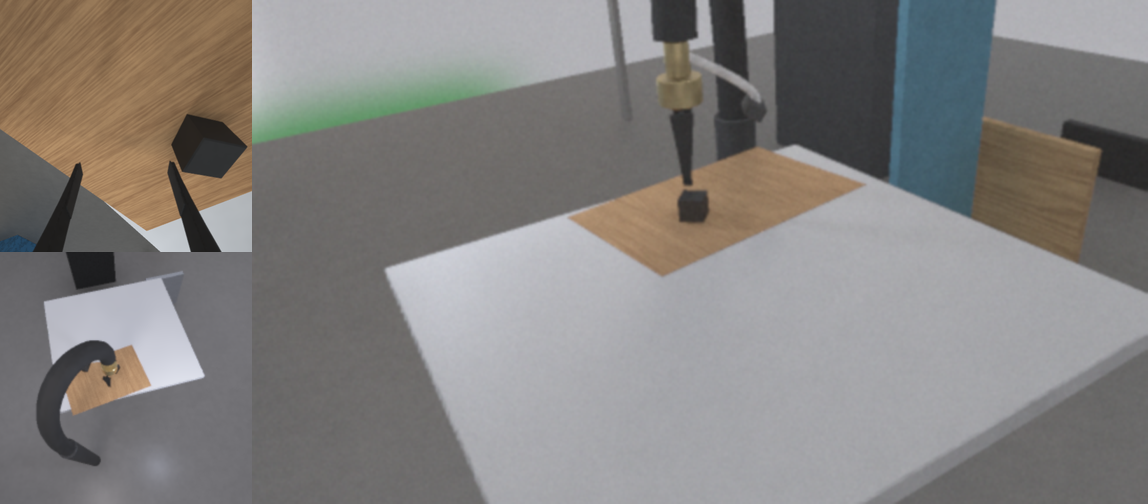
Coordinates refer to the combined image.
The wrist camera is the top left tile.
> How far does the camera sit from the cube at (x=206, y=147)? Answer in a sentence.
It's roughly 13.0 cm from the lens.
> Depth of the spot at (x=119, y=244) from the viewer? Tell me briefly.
240.0 cm, roughly.
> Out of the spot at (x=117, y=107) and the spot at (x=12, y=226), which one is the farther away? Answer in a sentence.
The spot at (x=12, y=226) sits farther back.
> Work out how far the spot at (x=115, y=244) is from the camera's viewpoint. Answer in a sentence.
It's roughly 239.8 cm from the lens.
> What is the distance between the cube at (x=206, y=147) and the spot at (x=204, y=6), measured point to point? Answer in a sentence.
It's about 10.5 cm.
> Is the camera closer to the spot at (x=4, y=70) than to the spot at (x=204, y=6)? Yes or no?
No.
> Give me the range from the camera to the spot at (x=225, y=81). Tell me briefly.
Estimated at 14.1 cm.
